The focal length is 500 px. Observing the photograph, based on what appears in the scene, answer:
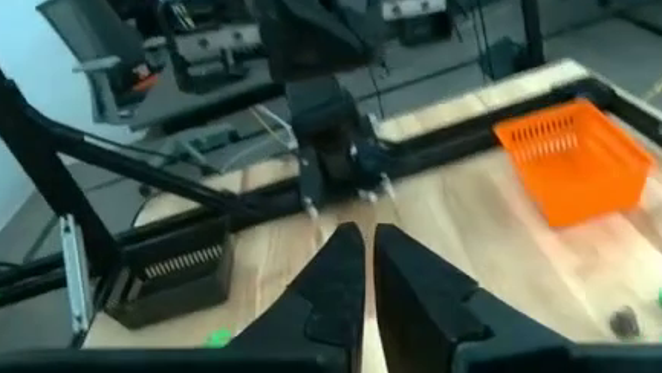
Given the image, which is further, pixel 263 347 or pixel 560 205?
pixel 560 205

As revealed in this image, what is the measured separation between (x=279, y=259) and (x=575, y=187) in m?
0.35

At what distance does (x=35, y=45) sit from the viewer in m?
2.92

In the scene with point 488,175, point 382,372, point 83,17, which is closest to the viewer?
point 382,372

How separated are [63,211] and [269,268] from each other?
296 millimetres

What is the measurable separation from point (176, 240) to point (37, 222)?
9.597ft

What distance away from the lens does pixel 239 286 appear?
23.89 inches

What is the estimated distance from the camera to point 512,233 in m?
0.53

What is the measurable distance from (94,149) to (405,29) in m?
0.47

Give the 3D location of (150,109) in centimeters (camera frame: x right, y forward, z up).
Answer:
(-41.4, 112.1, 17.8)

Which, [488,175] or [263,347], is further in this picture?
[488,175]

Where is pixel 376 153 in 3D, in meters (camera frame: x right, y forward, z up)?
(0.063, 0.686, 0.046)

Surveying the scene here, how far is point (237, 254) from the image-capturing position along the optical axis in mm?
660

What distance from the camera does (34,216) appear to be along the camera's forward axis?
10.312ft

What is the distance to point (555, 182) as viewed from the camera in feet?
1.89

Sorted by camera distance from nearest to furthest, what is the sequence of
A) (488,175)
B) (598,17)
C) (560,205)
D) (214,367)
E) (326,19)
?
(214,367) → (326,19) → (560,205) → (488,175) → (598,17)

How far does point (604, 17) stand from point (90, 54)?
2.96m

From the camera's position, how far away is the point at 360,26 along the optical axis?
25.3 cm

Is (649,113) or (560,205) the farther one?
(649,113)

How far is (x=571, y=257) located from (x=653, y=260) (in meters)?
0.07

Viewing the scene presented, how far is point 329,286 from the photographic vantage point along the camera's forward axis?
7.4cm

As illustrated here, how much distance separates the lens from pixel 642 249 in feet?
1.52

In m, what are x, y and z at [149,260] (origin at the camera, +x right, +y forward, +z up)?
(-0.247, 0.673, -0.100)
